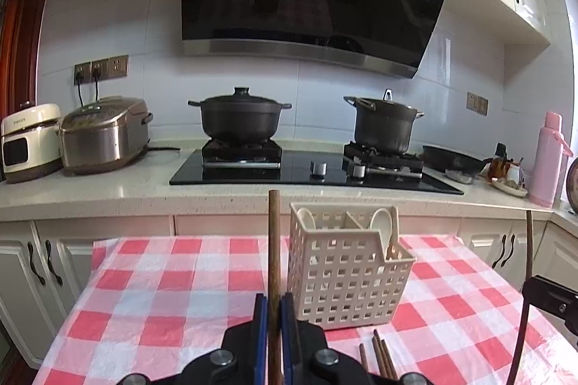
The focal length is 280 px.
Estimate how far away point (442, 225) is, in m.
0.646
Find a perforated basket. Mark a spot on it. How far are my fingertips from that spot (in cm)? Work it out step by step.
Where the fingertips would meet: at (273, 307), depth ≈ 13.1 cm
Perforated basket: at (343, 282), depth ≈ 31.0 cm
Ahead = object depth − fingertip depth = 31.0 − 13.1 = 17.9 cm
Right of the fingertips ≈ 7.8 cm
Down from the fingertips ≈ 2.1 cm
Total distance = √(ahead² + right² + down²) = √(17.9² + 7.8² + 2.1²) = 19.6 cm
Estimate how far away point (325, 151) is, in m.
1.043
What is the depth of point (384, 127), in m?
0.754
